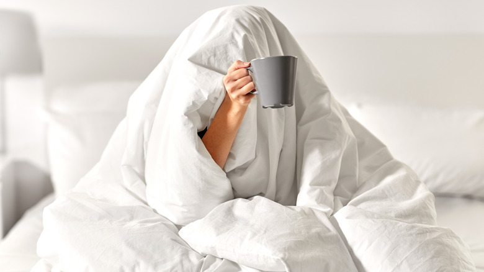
<question>Would the gray mug make it through a 0.04 meters-wide passage?</question>
<answer>no</answer>
<question>What's the depth of the gray mug in this frame? Answer in metres.</question>
<answer>1.57</answer>
